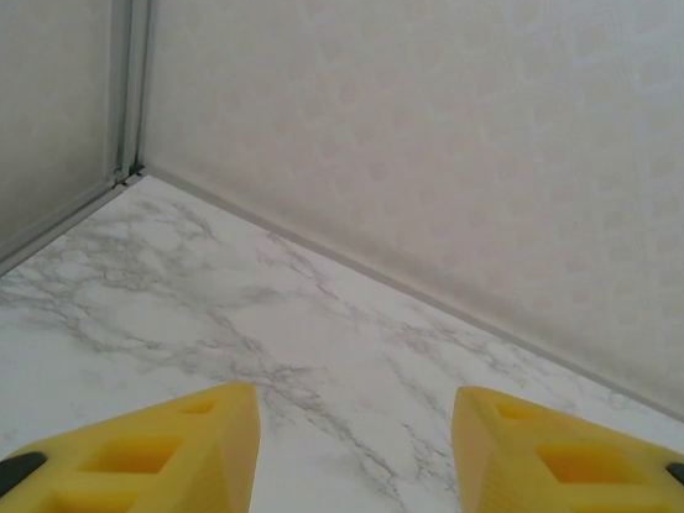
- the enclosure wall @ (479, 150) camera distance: 0.517 m
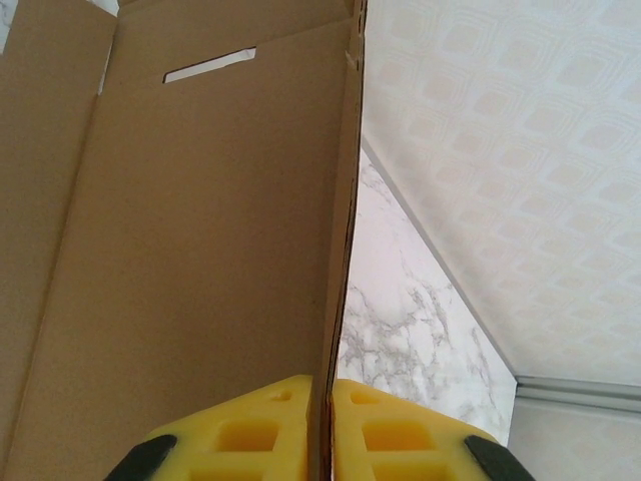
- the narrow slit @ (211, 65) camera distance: 0.187 m
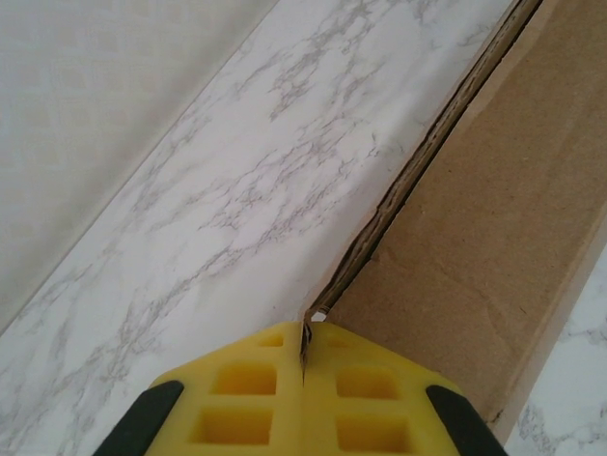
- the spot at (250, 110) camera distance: 0.476 m
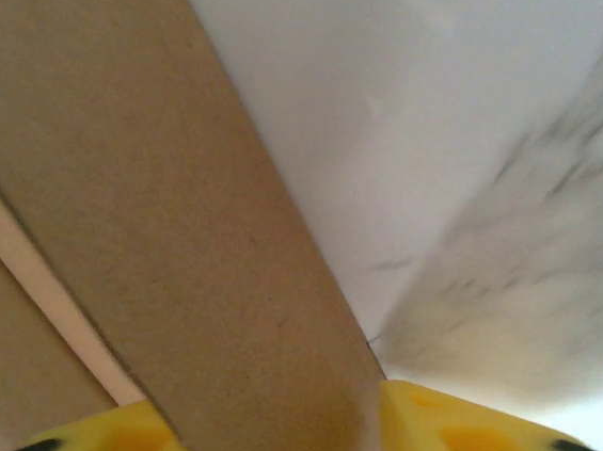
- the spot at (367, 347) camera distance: 0.100 m
